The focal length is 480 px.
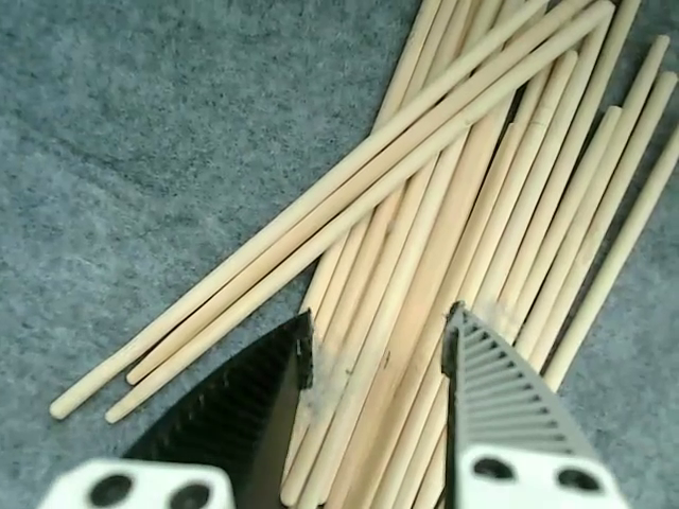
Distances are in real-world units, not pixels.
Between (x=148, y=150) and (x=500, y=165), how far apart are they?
10.4 centimetres

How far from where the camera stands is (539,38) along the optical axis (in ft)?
0.459

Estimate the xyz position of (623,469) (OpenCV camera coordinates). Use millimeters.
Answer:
(102, 76, 167)

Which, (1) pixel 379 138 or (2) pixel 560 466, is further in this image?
(1) pixel 379 138

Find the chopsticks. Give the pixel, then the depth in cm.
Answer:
[446, 202], 14.4 cm

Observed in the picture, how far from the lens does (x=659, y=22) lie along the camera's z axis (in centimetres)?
15.5

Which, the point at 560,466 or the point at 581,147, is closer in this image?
the point at 560,466

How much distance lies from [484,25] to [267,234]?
0.289 ft

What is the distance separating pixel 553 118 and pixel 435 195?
0.139ft

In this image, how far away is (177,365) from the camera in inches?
5.58

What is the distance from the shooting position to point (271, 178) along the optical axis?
14.7 centimetres

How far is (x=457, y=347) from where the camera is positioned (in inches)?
4.43

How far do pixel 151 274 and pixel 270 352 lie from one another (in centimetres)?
5.3

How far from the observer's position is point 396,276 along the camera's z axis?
142mm

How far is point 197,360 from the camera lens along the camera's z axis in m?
0.146

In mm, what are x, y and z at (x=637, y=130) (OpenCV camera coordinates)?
(99, -38, 156)

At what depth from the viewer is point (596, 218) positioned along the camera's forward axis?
0.155 m
